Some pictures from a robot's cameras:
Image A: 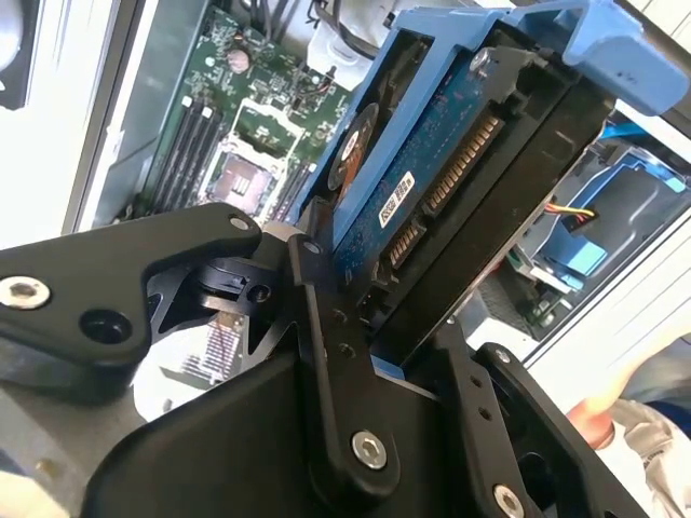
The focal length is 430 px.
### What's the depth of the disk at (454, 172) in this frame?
Approximately 95 millimetres

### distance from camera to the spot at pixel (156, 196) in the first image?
Approximately 481 millimetres

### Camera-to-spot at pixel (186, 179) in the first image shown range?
Approximately 469 millimetres

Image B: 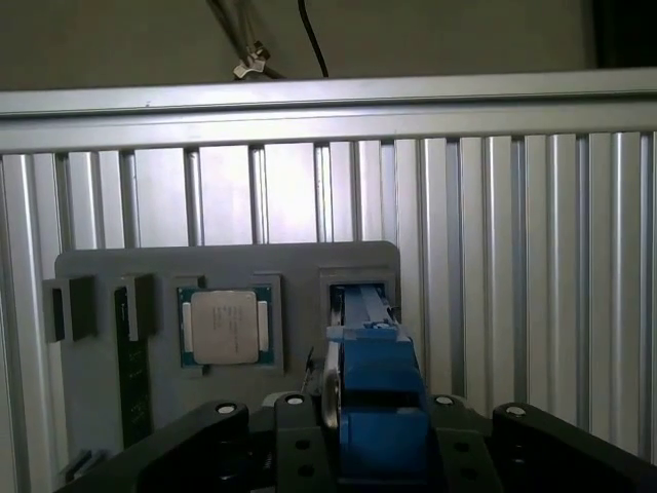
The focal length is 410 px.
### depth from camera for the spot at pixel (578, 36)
Approximately 1019 millimetres

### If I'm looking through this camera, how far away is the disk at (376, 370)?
Approximately 107 millimetres

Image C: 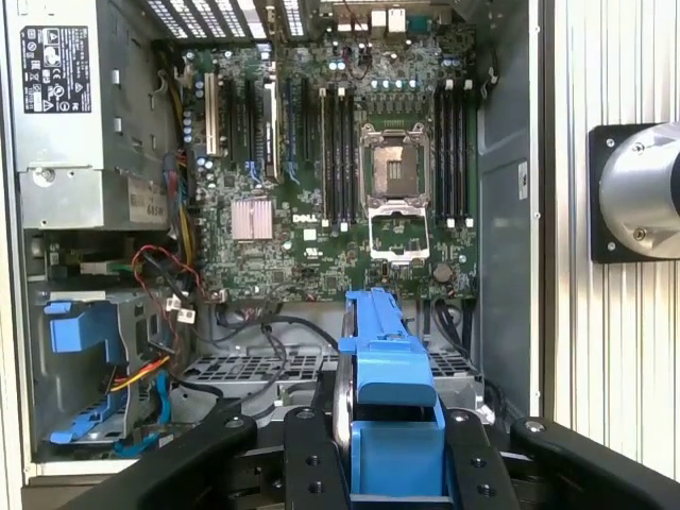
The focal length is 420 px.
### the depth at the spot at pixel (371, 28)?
Approximately 437 millimetres

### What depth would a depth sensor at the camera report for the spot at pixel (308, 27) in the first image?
Approximately 405 millimetres

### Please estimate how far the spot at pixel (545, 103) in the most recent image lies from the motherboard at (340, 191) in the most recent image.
Approximately 216 millimetres

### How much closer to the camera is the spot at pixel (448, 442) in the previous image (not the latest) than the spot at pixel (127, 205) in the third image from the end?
382 millimetres

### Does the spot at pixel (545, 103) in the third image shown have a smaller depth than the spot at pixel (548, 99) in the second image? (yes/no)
No

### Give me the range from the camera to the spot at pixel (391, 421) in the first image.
Approximately 83 millimetres

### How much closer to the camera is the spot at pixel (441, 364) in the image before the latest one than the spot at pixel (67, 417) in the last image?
115 millimetres

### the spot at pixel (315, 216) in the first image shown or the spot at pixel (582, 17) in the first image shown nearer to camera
The spot at pixel (582, 17) in the first image shown

